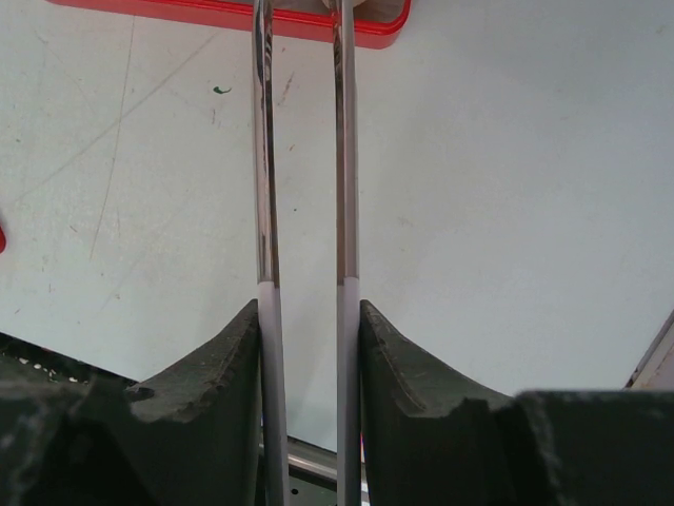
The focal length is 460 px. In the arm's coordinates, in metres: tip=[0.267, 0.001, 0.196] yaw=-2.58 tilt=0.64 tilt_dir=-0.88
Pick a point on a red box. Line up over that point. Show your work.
Red box: at (228, 20)
Where the gripper would land: (338, 213)
Error right in the picture: about -0.070 m
Error up in the picture: about 0.128 m
Picture right, in the arm's axes = (cos(yaw), sin(yaw)) = (cos(-2.58), sin(-2.58)) = (-0.846, -0.533)
Picture up, in the arm's axes = (-sin(yaw), cos(yaw)) = (0.533, -0.846)
Move = error right * picture right + error up * picture up = -0.070 * (-0.846, -0.533) + 0.128 * (0.533, -0.846) = (0.127, -0.071) m
New position = tip + move = (0.267, 0.001) + (0.127, -0.071) = (0.394, -0.070) m
Length of the move = sqrt(0.127^2 + (-0.071)^2) = 0.145 m
Already lined up (within 0.02 m)? 0.145 >= 0.02, so no
